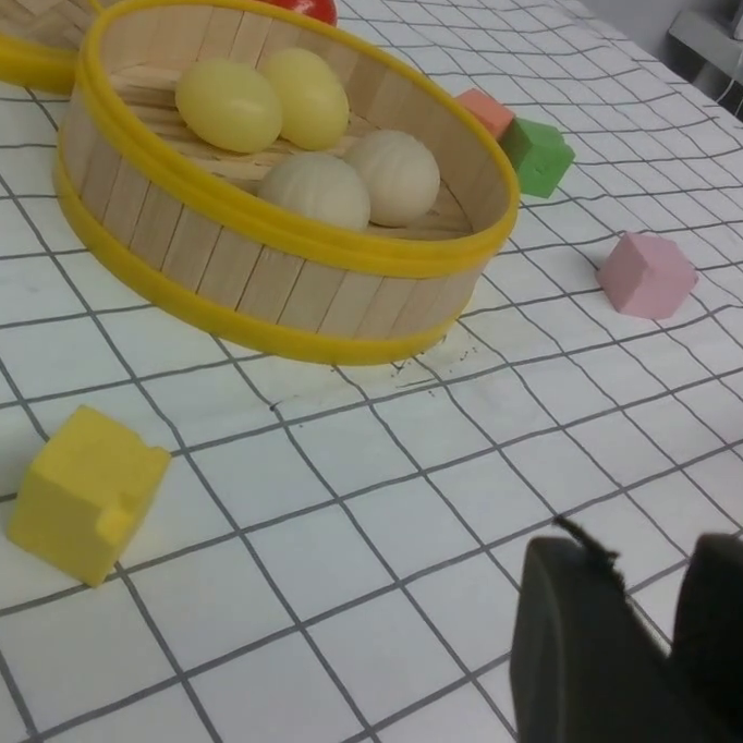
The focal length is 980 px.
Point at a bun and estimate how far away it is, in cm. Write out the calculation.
Pixel: (229, 106)
Edges: (175, 93), (282, 118)
Size in pixels = sqrt((282 - 175)^2 + (118 - 93)^2) = 110 px
True size ≈ 5.2 cm
Depth = focal length * true size / size in pixels = 980 * 5.2 / 110 = 46.3 cm
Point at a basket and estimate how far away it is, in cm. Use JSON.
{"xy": [251, 269], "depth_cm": 40.1}
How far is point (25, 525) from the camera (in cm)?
30.4
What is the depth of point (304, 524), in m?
0.360
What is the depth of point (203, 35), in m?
0.522
